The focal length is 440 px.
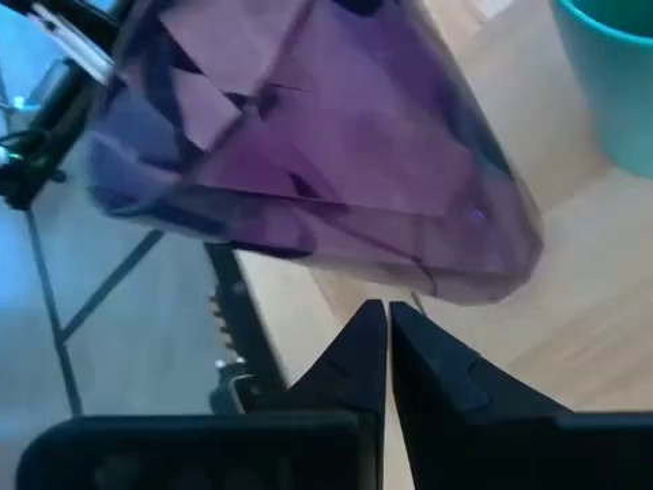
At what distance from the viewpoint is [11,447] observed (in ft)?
8.315

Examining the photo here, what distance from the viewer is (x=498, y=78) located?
0.236 meters

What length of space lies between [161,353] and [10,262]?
1577mm

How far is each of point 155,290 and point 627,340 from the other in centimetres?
203.5

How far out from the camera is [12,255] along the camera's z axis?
2.826 metres

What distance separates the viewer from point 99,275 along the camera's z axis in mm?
2275

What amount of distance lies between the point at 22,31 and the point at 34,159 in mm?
3064

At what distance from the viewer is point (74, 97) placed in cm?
57.6

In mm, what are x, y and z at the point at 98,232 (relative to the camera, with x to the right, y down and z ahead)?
(-1162, -66, 2338)

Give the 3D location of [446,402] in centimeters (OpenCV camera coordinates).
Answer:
(1.8, 2.3, 6.4)

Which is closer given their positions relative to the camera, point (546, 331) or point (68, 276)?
point (546, 331)

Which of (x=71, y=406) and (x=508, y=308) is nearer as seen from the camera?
(x=508, y=308)

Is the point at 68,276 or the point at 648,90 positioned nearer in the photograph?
the point at 648,90

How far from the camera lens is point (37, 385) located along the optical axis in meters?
2.476

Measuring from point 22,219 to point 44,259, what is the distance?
0.409 metres

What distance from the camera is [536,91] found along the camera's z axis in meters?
0.224

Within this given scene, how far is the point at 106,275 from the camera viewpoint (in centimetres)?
223.7
